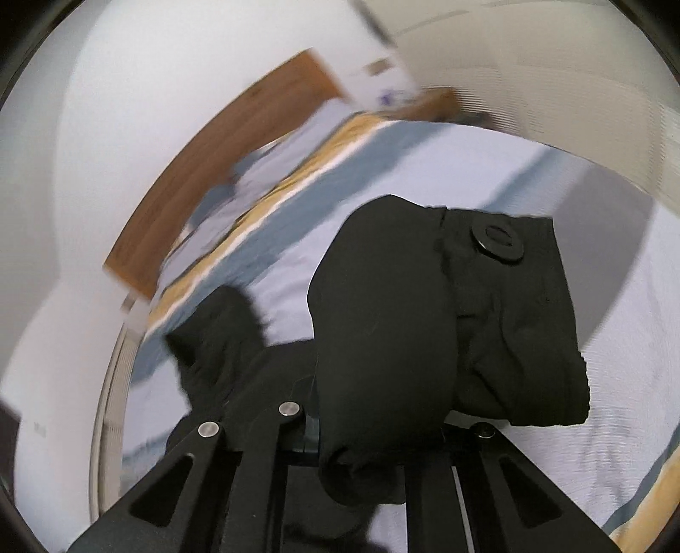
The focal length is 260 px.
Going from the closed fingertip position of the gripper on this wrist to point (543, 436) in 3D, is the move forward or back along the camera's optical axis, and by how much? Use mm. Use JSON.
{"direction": "forward", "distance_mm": 33}

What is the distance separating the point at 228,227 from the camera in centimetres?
113.2

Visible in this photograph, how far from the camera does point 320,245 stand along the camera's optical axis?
571 mm

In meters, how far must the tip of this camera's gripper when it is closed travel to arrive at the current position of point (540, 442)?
0.205

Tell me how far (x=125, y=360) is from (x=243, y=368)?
1893 millimetres

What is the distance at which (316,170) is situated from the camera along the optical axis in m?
0.936

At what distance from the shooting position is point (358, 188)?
0.641m

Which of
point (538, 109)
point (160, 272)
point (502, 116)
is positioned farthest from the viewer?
point (160, 272)

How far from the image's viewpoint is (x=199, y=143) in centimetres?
112.0

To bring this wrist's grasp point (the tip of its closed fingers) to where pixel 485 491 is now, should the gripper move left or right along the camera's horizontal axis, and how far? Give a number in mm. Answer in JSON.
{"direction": "right", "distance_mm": 35}

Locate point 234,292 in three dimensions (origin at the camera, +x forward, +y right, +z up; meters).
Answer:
(0.521, -0.238, -0.003)

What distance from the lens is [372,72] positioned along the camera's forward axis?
1.182 m

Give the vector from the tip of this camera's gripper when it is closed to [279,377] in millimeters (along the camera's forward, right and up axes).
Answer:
(223, -98, -86)

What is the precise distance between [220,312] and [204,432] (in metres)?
0.451

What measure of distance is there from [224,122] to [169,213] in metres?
0.618

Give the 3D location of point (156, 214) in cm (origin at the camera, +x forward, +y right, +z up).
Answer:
(123.1, -114.9, 46.7)

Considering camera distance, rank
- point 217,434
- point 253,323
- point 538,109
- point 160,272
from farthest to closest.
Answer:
1. point 160,272
2. point 538,109
3. point 253,323
4. point 217,434

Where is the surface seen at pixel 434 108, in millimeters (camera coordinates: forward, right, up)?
(1049, 449, 932)

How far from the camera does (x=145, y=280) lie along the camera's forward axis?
1.411 metres

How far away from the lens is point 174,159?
111.2 cm

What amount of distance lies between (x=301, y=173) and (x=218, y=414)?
0.916 m

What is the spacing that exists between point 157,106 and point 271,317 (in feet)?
4.840

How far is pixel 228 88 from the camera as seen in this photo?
100.3cm

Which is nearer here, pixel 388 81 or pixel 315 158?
pixel 315 158

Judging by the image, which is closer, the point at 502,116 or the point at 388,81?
the point at 502,116

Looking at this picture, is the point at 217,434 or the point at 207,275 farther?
the point at 207,275

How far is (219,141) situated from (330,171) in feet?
2.711
